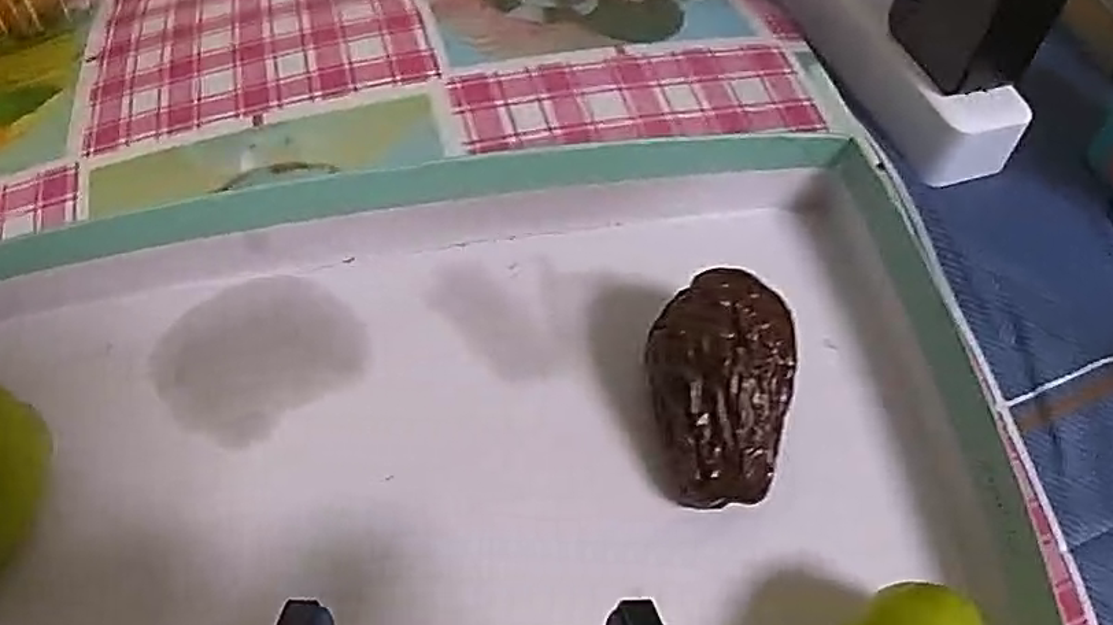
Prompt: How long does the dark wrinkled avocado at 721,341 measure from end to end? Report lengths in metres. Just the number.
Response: 0.056

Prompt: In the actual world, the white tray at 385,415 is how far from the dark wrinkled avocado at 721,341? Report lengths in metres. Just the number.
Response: 0.084

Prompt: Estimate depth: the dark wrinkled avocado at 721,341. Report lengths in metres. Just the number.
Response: 0.184

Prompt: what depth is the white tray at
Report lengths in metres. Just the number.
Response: 0.211

